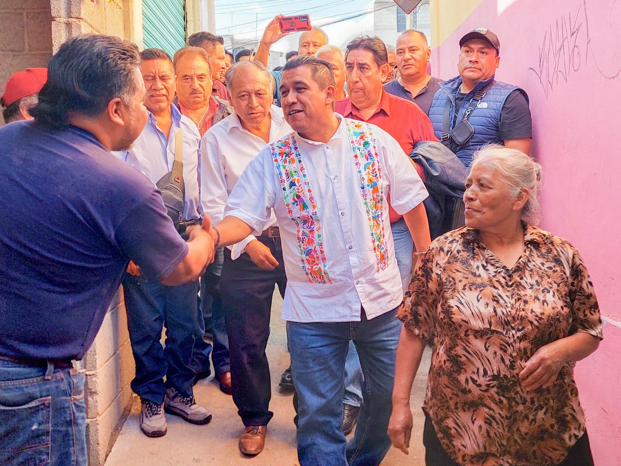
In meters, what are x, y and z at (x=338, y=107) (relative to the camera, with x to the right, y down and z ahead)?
(0.19, -0.85, 4.57)

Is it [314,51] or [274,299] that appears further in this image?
[274,299]

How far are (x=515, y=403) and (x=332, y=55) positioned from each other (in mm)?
3411

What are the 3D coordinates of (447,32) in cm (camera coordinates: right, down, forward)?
(179, -263, 894)

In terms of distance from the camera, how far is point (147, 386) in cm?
417

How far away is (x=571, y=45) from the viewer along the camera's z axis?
3973mm

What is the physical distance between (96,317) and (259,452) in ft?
7.21

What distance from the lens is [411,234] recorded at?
342 cm

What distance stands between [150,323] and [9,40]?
191 cm

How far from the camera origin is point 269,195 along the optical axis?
3.04 meters

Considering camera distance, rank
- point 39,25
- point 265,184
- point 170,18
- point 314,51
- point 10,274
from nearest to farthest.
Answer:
1. point 10,274
2. point 265,184
3. point 39,25
4. point 314,51
5. point 170,18

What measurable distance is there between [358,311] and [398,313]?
38 centimetres

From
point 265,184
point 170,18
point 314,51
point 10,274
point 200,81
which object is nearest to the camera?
point 10,274

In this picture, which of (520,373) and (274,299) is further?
(274,299)

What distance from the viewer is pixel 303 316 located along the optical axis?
2.99m

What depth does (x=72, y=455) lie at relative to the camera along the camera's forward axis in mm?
2013

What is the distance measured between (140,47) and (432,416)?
368 cm

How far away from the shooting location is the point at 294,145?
10.1 feet

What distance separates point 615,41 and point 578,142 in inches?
24.9

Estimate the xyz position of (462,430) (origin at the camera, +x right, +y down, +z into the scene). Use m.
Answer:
(0.54, 0.70, 2.41)

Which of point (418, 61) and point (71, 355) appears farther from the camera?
point (418, 61)

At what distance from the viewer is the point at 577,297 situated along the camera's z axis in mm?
2425

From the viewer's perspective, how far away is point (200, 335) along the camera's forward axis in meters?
4.71
